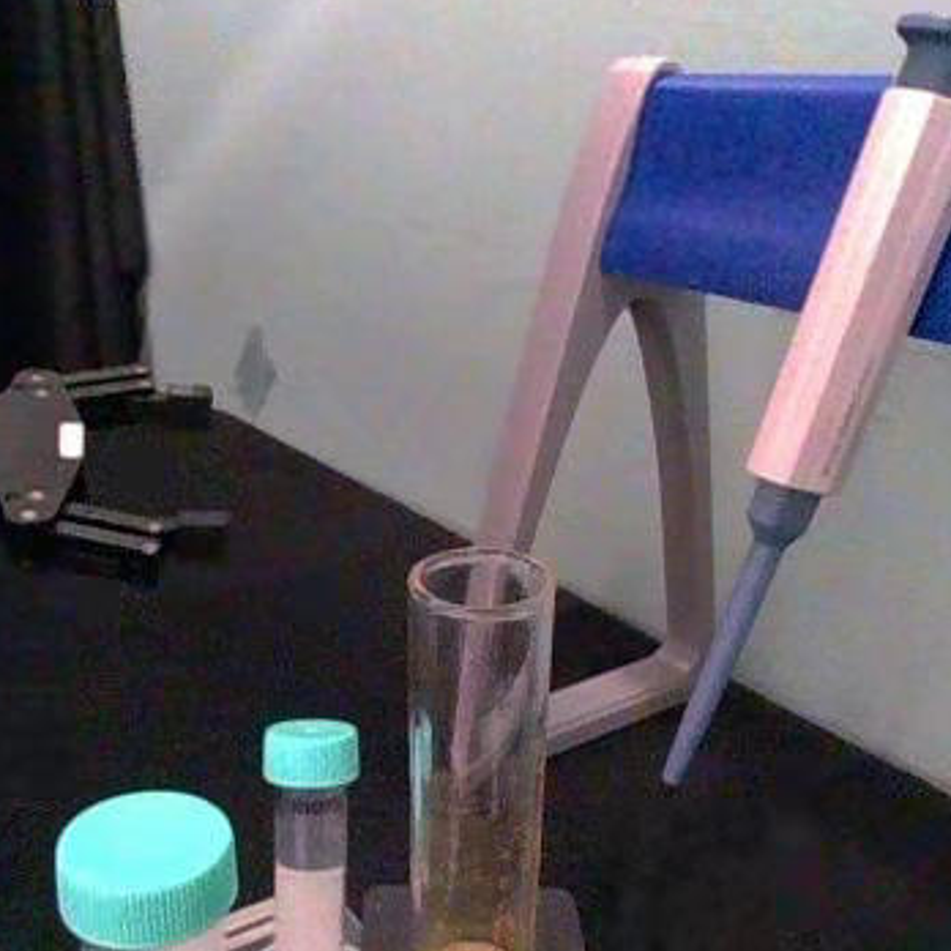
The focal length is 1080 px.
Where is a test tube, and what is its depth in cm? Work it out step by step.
Location: (490, 731)
Opposite edges: (414, 841), (539, 841)
Size in the image = 539 − 414 = 125 px
Actual size ≈ 1.5 cm
Depth = focal length × actual size / size in the image = 1080 × 1.5 / 125 = 13.0 cm
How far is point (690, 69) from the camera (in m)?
0.478
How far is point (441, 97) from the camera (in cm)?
61.6
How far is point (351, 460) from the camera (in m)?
0.790
